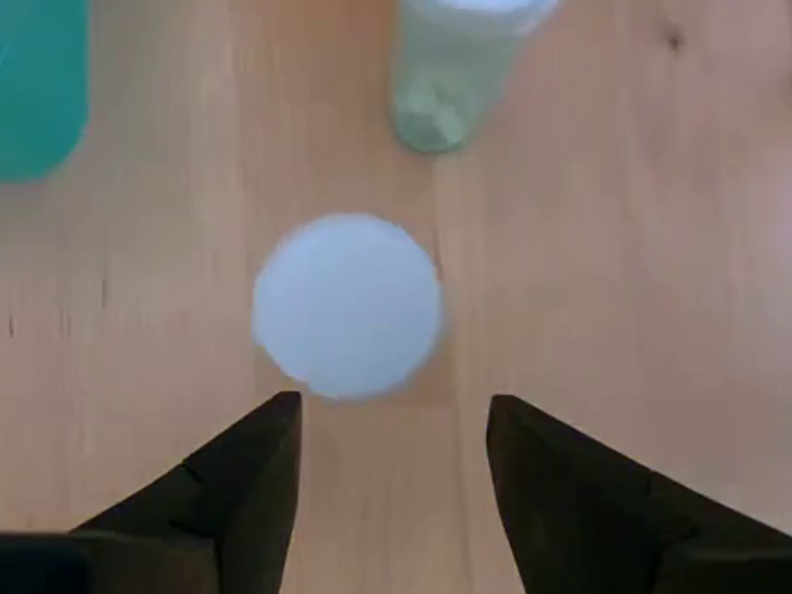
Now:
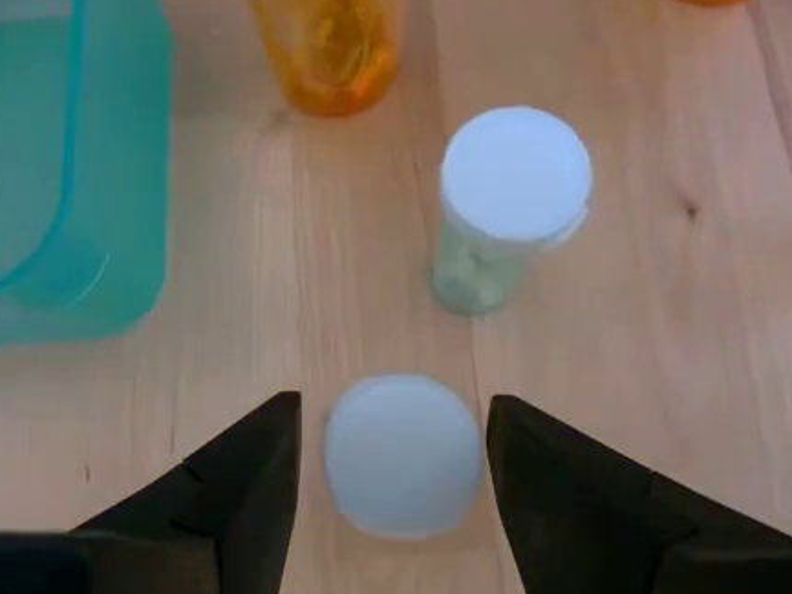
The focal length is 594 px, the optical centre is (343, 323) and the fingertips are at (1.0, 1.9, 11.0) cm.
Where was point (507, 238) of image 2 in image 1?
[471, 7]
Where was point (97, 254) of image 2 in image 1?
out of view
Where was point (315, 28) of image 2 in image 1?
out of view
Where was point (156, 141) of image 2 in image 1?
out of view
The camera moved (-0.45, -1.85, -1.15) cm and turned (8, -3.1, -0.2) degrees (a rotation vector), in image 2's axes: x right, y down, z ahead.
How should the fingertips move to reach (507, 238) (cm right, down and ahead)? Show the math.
In image 1: (471, 7)
Lens distortion: small
Corrected for the turn = (471, 7) rotated by (-8, 3.1, 0.2) degrees = (497, 104)
Parallax in y = 104 - 238 = -134 px
Pixels from centre = 104 - 323 = -219 px
Depth = (focal length * move down - pixels from centre * move ahead) / parallax = (594 * (-1.85) - (-219) * (-1.15)) / (-134) = (-1098.9 - 251.85) / (-134) = -1350.75 / (-134) = 10.1 cm
Right of the camera = (x - centre x) * depth / focal length = (507 - 343) * 10.1 / 594 = 2.8 cm
Down from the camera = (y - centre y) * depth / focal length = (238 - 323) * 10.1 / 594 = -1.4 cm
From the fingertips = (right, down, depth) - fingertips = (2.8, -1.4, 10.1) - (1.0, 1.9, 11.0) = (1.8, -3.3, -0.9) cm
Between the fingers? no
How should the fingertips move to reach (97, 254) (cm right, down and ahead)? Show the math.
In image 1: out of view, so can't triangulate
Depth ~ 12.3 cm
Right of the camera = (x - centre x) * depth / focal length = (97 - 343) * 12.3 / 594 = -5.1 cm
Down from the camera = (y - centre y) * depth / focal length = (254 - 323) * 12.3 / 594 = -1.4 cm
From the fingertips = (right, down, depth) - fingertips = (-5.1, -1.4, 12.3) - (1.0, 1.9, 11.0) = (-6.1, -3.3, 1.3) cm
Between the fingers? no
